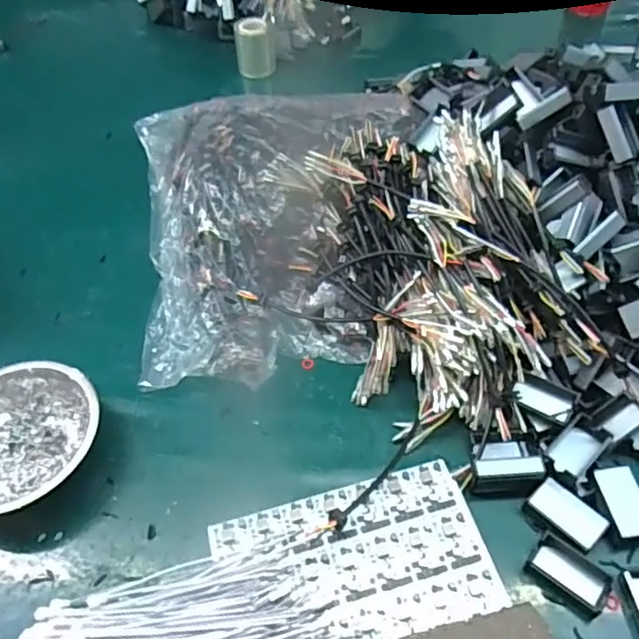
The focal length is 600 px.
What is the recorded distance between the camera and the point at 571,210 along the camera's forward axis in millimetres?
497

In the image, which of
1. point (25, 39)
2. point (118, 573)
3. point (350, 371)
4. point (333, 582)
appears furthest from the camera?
point (25, 39)

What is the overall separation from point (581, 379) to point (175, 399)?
1.115 feet

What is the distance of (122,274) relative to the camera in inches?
24.02

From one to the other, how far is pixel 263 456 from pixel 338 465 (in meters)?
0.061

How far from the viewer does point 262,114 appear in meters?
0.634

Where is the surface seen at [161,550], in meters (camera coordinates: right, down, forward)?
(-0.116, 0.169, 0.438)

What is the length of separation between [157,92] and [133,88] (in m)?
0.033

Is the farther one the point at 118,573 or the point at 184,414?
the point at 184,414

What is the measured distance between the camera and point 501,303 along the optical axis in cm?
47.6

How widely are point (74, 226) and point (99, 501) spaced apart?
0.313 metres

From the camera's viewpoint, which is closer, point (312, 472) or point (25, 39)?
point (312, 472)

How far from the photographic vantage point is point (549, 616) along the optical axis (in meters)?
0.398

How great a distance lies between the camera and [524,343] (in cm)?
45.1

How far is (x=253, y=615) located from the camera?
0.362 m

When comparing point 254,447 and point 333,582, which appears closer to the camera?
point 333,582

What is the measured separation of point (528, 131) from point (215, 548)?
437 mm

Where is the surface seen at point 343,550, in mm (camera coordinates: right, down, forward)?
(16, 156, 403)

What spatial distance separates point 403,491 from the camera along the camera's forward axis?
428 mm

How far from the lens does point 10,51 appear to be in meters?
0.880

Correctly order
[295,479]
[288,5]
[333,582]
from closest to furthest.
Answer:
1. [333,582]
2. [295,479]
3. [288,5]

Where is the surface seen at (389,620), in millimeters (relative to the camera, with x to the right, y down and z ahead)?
(44, 189, 374)

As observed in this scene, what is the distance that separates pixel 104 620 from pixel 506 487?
292 mm
